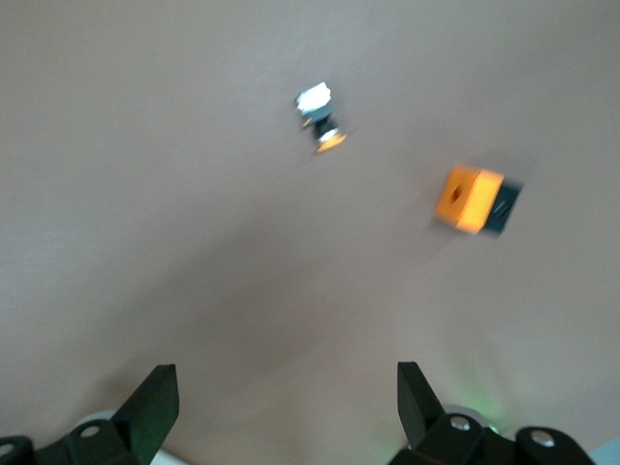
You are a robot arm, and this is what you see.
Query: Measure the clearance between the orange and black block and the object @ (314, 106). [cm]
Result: 16.1
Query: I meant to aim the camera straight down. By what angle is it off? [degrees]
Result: 17
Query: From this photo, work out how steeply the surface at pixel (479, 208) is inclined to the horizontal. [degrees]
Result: 5
